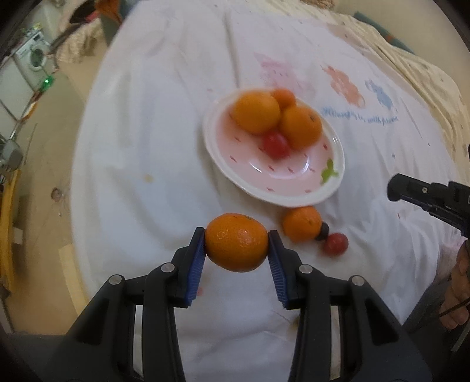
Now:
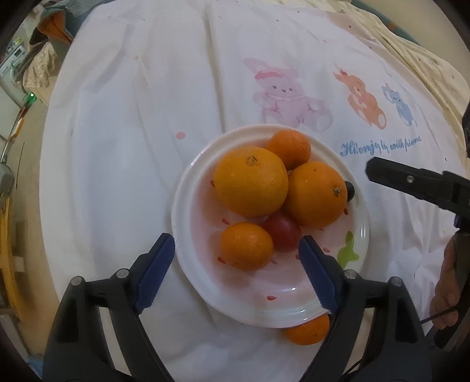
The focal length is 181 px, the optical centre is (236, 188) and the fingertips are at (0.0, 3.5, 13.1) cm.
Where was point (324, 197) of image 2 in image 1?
[304, 121]
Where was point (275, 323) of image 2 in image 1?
[274, 201]
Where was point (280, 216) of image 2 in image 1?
[275, 133]
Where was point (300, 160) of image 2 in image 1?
[289, 103]
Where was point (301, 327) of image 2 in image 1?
[298, 211]
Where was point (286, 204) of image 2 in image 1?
[280, 126]
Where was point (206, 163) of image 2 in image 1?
[227, 102]
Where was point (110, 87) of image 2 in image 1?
[156, 58]
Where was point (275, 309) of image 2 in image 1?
[274, 194]
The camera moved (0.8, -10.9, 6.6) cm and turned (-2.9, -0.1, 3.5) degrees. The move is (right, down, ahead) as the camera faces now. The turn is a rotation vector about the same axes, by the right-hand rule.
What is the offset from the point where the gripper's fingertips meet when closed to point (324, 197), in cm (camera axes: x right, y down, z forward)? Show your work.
In image 1: (304, 121)
Lens distortion: too large to triangulate
Depth ≈ 13.5 cm
Right of the camera ≈ 7.2 cm
Down from the camera ≈ 0.7 cm
Offset = (right, down, depth) - fingertips = (7.2, 0.7, 13.5) - (0.0, 3.5, 13.1) = (7.2, -2.8, 0.4) cm
Between the fingers? no
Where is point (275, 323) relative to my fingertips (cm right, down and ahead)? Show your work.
In image 1: (274, 201)
Lens distortion: too large to triangulate
Depth ≈ 11.6 cm
Right of the camera ≈ 3.3 cm
Down from the camera ≈ 11.2 cm
Offset = (right, down, depth) - fingertips = (3.3, 11.2, 11.6) - (0.0, 3.5, 13.1) = (3.3, 7.7, -1.5) cm
Between the fingers? no
